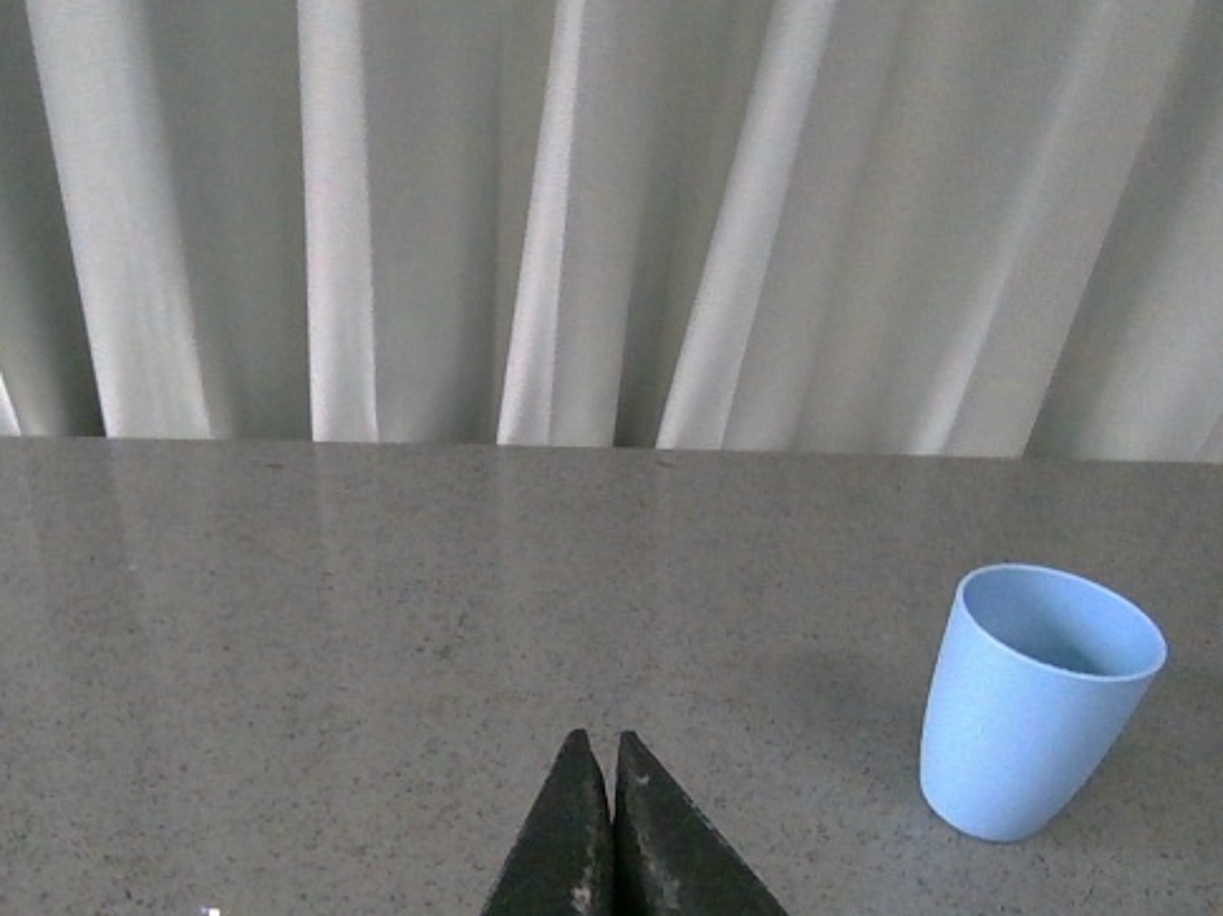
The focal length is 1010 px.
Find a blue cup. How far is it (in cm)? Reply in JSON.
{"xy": [994, 720], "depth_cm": 39.0}
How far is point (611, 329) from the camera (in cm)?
68.3
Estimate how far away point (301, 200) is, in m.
0.660
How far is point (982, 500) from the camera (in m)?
0.694
